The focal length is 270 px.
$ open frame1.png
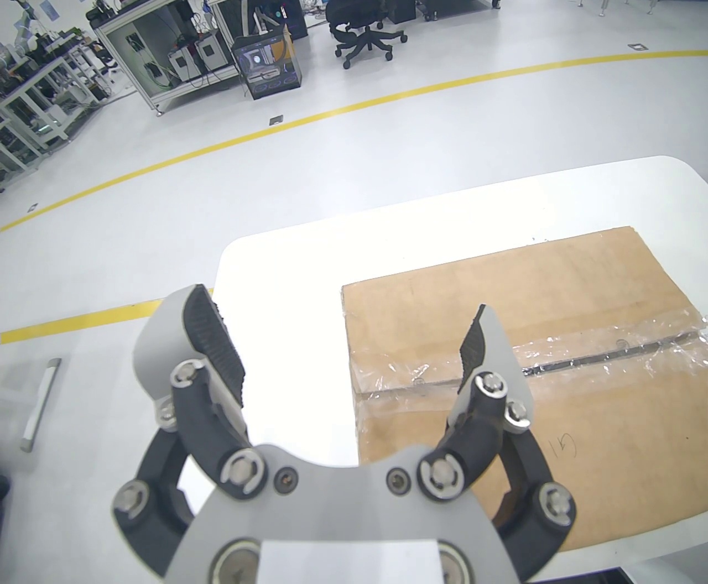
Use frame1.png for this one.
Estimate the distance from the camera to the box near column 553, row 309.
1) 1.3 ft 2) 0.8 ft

2)

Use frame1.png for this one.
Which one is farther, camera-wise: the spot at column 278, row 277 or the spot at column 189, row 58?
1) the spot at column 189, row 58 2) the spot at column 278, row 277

1)

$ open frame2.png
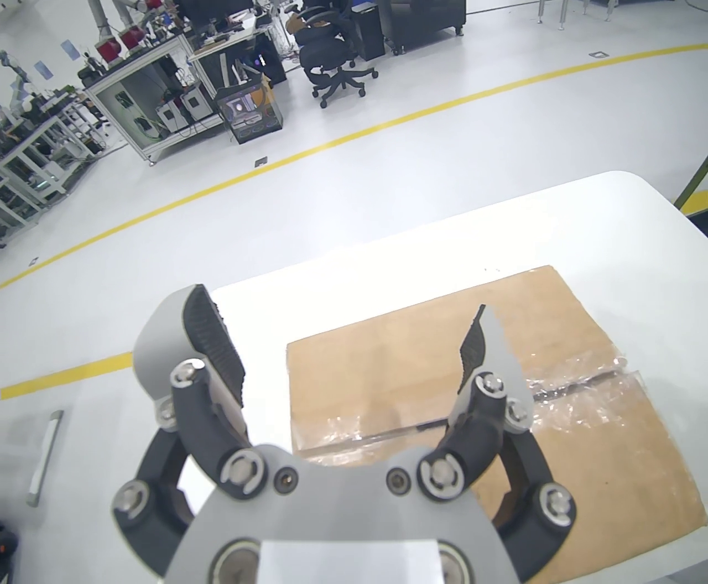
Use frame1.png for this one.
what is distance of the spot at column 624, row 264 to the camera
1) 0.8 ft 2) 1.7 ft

1)

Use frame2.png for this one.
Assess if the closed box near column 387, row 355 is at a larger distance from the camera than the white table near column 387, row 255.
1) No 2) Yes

1)

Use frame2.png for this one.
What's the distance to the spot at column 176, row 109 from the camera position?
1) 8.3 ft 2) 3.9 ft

1)

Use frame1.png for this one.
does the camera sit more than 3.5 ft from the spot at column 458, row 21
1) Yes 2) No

1)

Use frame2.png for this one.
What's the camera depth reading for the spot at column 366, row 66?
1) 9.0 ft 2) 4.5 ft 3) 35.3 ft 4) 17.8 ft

1)

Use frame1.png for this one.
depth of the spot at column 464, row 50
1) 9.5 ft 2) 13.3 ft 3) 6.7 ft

3)

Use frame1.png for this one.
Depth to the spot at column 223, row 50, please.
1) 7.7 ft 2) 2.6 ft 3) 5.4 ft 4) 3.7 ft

1)

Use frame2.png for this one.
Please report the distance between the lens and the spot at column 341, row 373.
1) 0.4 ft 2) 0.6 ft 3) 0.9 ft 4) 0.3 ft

3)

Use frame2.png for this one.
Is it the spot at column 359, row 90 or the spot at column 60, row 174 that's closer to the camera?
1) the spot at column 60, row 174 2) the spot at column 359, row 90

2)

